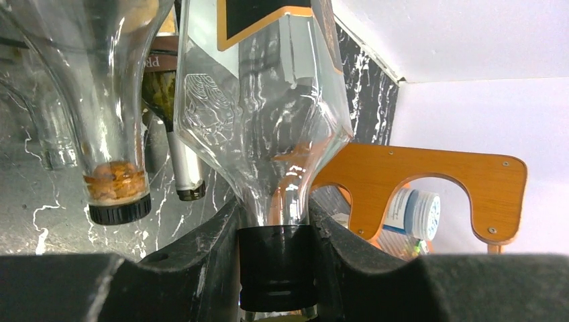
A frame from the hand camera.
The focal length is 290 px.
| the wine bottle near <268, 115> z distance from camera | 10.7 cm |
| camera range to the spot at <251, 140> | 10.9 cm |
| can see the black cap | yep |
